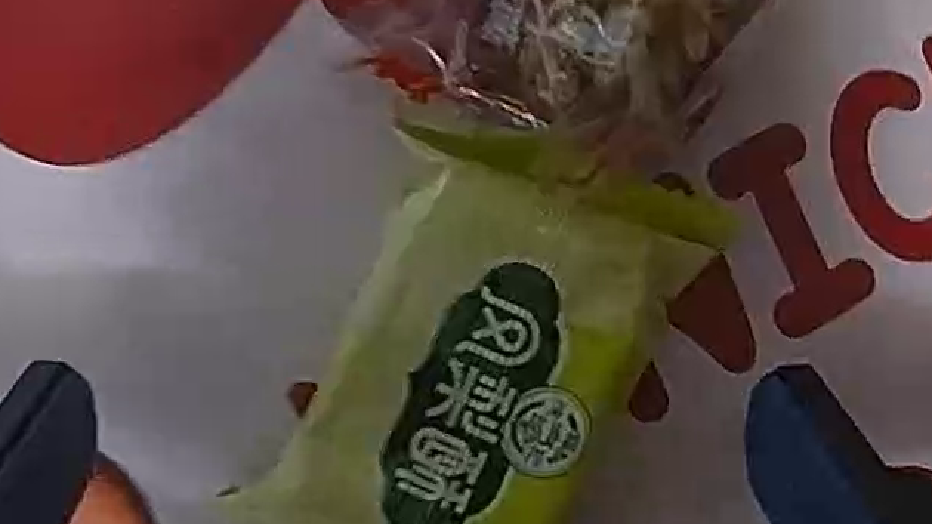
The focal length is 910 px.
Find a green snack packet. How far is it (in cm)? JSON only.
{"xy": [506, 320], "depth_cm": 11.3}
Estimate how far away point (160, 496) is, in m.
0.125
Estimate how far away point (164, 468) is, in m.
0.126
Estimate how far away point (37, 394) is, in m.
0.098
